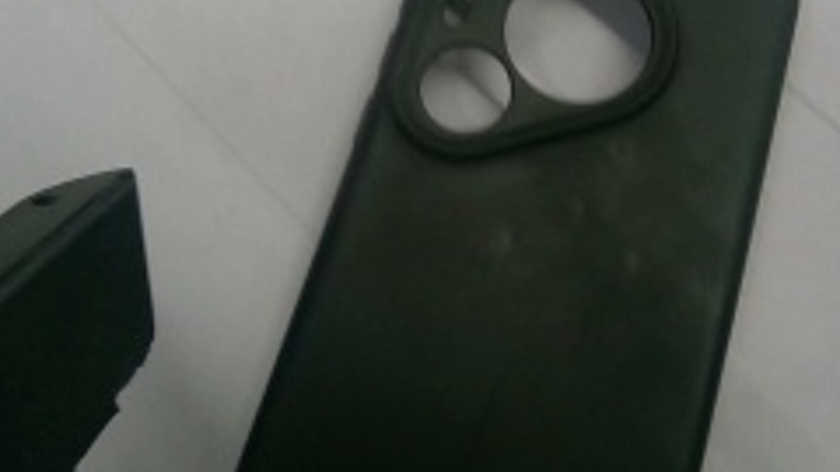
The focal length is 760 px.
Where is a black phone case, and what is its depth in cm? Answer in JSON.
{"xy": [477, 445], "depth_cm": 13.3}
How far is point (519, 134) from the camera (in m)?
0.148
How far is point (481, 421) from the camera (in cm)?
13.4
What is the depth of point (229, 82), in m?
0.162
